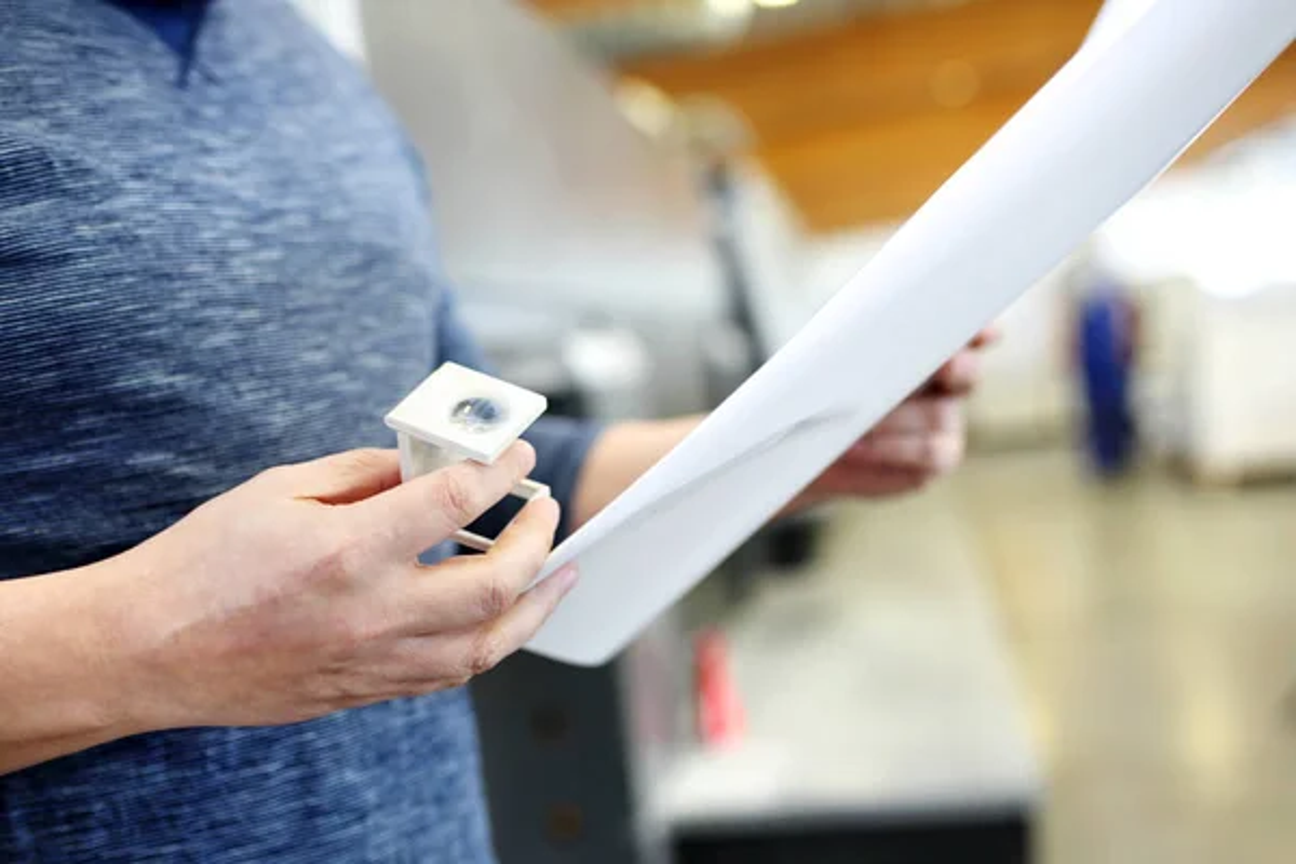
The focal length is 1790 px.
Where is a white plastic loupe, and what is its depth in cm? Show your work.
Pixel: (463, 428)
Edge pixels: (392, 409), (547, 487)
Span in pixels = √((547 − 392)² + (487 − 409)²) = 174 px
Actual span ≈ 6.2 cm
Distance from the camera = focal length × actual span / span in pixels = 1790 × 6.2 / 174 = 63.8 cm
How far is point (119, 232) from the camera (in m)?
0.700
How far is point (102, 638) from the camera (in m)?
0.616
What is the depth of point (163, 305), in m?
0.707
